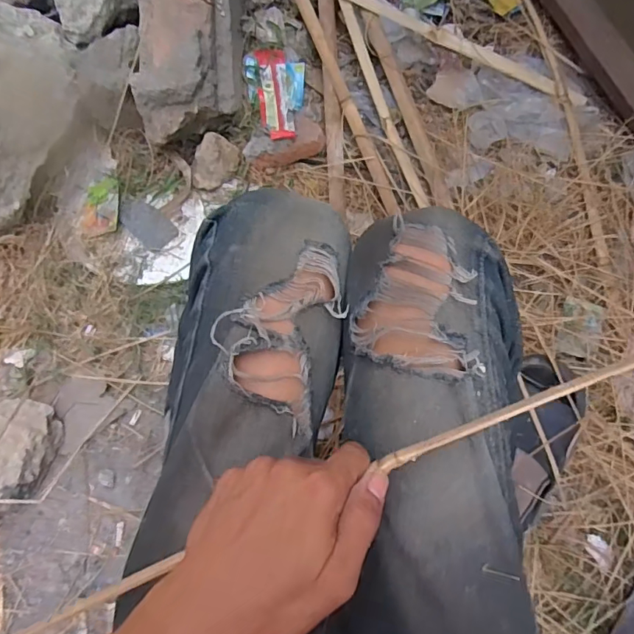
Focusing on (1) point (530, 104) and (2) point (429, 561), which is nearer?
(2) point (429, 561)

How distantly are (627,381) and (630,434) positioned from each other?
3.09 inches

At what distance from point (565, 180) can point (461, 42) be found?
1.035 feet

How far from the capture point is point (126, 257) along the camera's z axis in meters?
0.851

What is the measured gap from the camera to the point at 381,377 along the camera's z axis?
0.349m

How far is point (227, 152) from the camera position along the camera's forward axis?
0.851 meters

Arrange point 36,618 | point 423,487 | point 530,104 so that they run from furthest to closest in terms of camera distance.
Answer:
point 530,104 > point 36,618 > point 423,487

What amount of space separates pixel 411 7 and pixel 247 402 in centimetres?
90.6

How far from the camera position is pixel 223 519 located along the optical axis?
29.2 cm

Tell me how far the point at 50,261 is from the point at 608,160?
95.8 centimetres

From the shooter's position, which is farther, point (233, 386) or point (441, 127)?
point (441, 127)

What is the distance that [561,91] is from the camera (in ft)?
2.797

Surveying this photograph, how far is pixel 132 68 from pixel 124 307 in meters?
0.384

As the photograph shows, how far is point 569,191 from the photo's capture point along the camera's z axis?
2.683ft

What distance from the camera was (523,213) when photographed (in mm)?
800

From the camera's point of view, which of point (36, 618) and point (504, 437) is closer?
point (504, 437)

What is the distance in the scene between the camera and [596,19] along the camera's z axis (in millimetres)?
819

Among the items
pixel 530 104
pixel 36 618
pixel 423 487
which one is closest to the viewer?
pixel 423 487

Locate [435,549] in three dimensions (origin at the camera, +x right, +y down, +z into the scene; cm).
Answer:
(8.1, 15.7, 33.4)

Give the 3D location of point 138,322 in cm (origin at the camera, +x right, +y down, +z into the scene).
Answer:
(-29.6, 0.9, 82.6)

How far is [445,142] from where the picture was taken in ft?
2.800

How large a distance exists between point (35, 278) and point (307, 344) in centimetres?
67.7

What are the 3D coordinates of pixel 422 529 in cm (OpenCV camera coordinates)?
(7.2, 14.4, 33.6)
